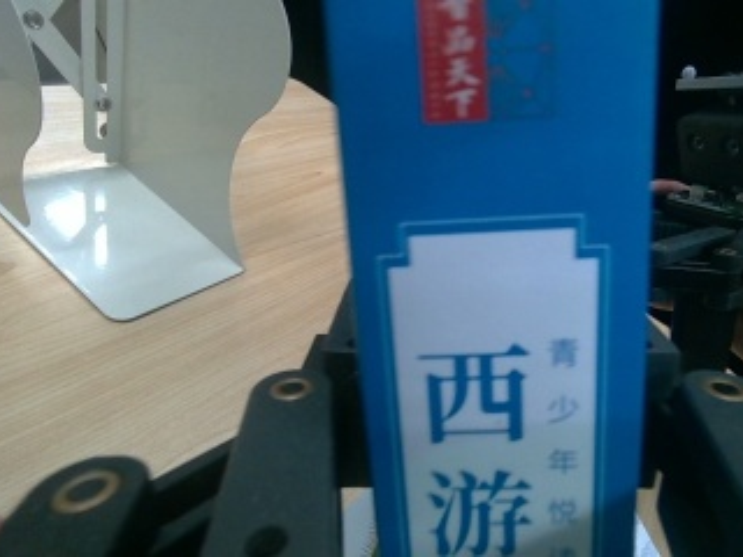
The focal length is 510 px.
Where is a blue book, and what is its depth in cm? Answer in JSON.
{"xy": [495, 89], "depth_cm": 5.1}
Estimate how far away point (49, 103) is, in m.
0.39
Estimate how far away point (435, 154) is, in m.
0.05
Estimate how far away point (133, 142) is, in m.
0.34
